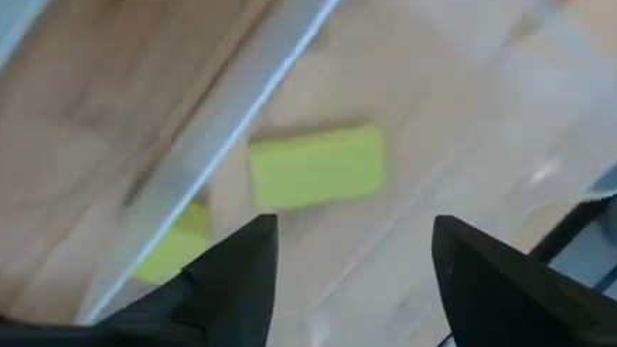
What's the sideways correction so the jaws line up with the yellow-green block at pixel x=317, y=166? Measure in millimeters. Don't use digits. Left twelve millimetres
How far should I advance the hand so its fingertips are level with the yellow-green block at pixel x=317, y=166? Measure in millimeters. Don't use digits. One hundred nine millimetres
